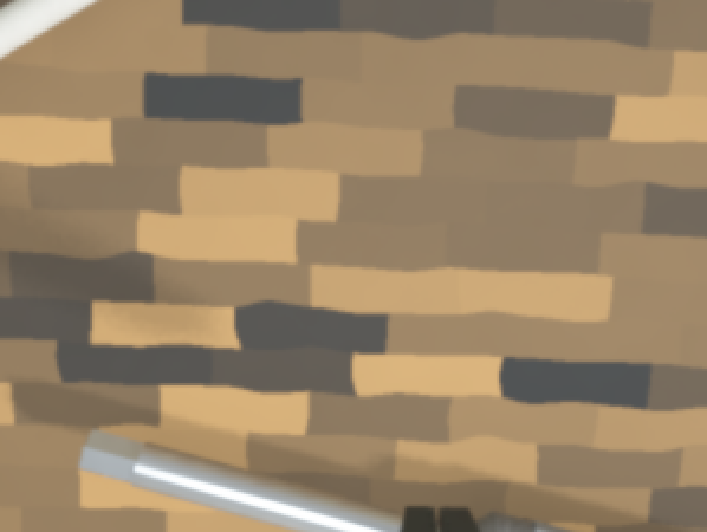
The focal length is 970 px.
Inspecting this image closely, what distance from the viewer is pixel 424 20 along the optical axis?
0.558 feet

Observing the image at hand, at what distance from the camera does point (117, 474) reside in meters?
0.174

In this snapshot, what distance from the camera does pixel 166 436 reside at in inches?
7.36

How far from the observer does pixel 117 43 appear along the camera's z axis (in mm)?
173

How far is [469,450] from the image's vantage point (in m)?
0.185

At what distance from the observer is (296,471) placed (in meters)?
0.187

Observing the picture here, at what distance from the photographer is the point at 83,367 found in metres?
0.185
